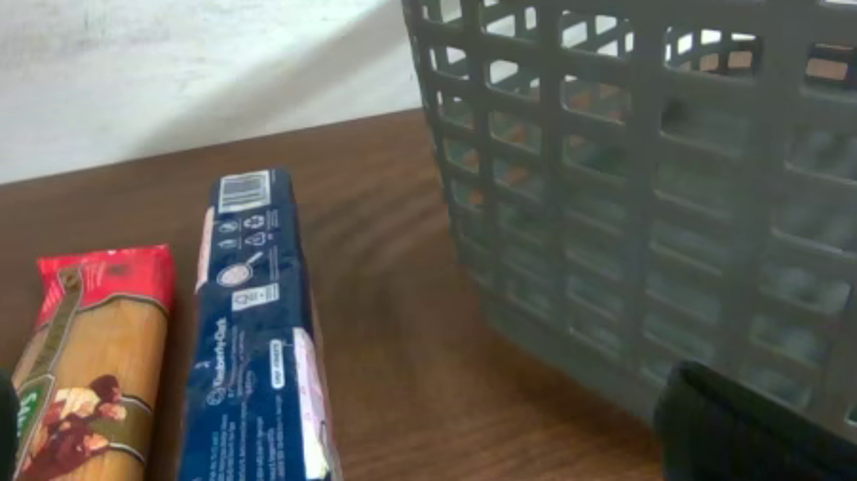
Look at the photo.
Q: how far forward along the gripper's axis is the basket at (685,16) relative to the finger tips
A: Around 9.6 cm to go.
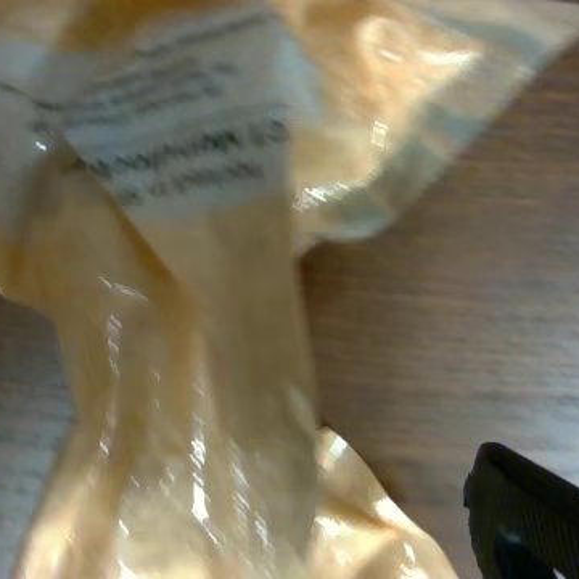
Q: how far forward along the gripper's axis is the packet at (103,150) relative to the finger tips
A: Around 3.2 cm to go.
